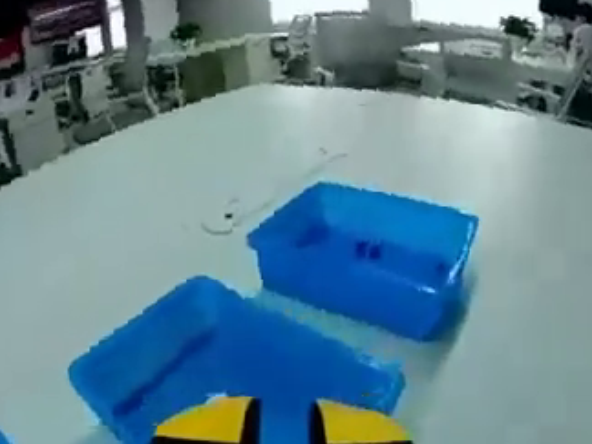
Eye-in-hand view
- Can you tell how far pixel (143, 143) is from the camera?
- Around 76.4 cm
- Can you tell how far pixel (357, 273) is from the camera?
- Around 26.6 cm
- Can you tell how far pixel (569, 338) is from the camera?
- Around 24.1 cm
